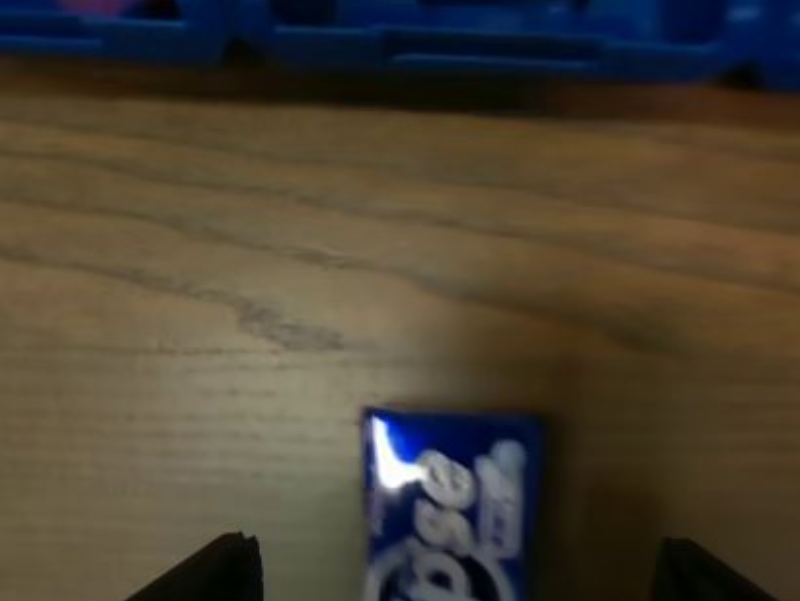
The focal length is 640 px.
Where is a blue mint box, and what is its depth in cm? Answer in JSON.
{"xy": [453, 463], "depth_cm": 12.5}
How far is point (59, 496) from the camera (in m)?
0.150
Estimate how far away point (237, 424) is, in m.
0.151
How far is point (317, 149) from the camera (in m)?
0.155
